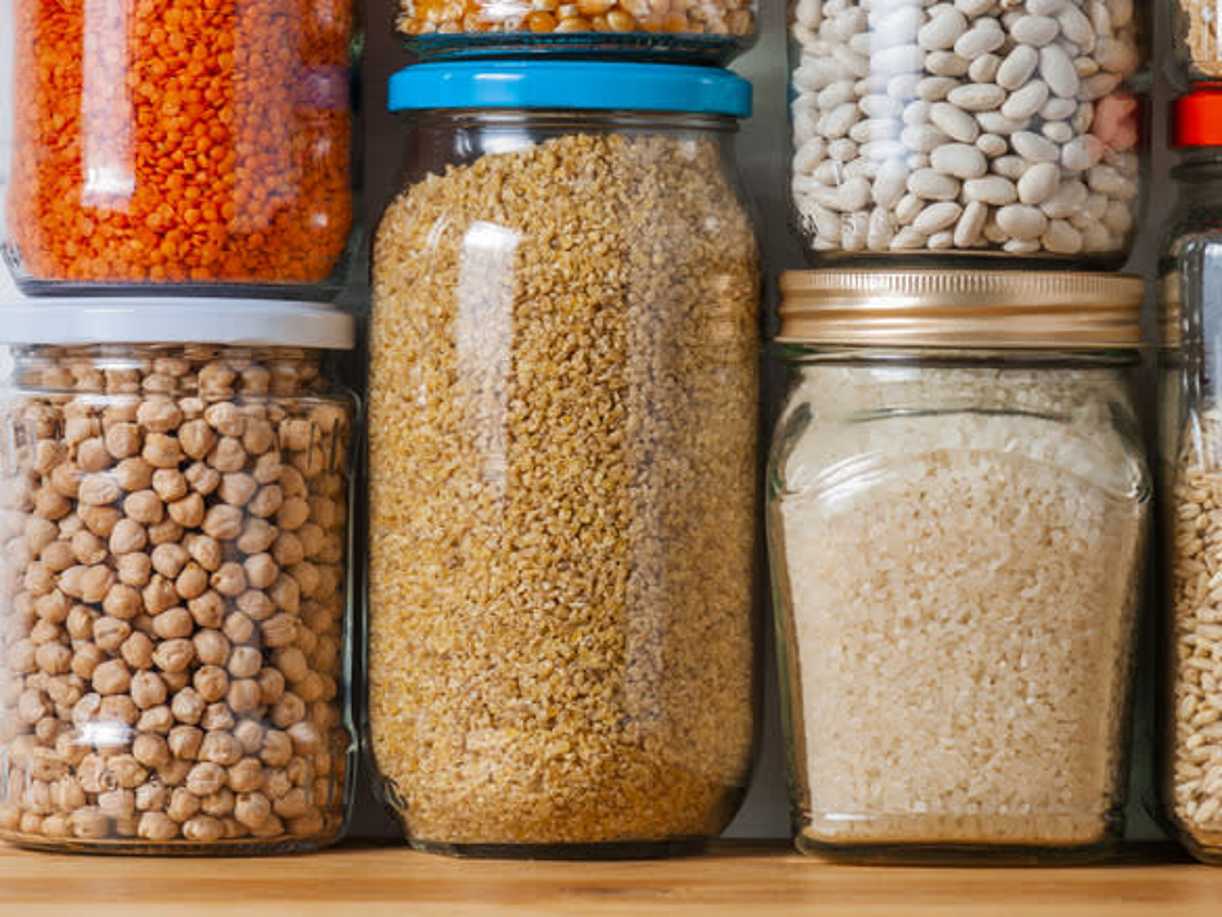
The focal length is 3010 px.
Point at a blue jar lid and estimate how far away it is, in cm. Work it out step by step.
Position in the image: (568, 86)
Endpoints: (392, 82), (752, 91)
Apparent size = √((752 − 392)² + (91 − 82)²) = 360 px
Actual size ≈ 8.4 cm
Distance from the camera = focal length × actual size / apparent size = 3010 × 8.4 / 360 = 70.2 cm
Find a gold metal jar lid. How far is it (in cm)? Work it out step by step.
Position in the image: (961, 308)
Endpoints: (781, 308), (1137, 312)
Apparent size = √((1137 − 781)² + (312 − 308)²) = 356 px
Actual size ≈ 8.2 cm
Distance from the camera = focal length × actual size / apparent size = 3010 × 8.2 / 356 = 69.3 cm
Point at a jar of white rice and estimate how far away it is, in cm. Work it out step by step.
Position in the image: (957, 560)
Endpoints: (953, 857), (961, 271)
Apparent size = √((961 − 953)² + (857 − 271)²) = 586 px
Actual size ≈ 13.4 cm
Distance from the camera = focal length × actual size / apparent size = 3010 × 13.4 / 586 = 68.8 cm
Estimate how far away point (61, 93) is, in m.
0.703
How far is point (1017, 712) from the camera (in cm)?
68.6
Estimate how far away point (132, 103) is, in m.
0.695
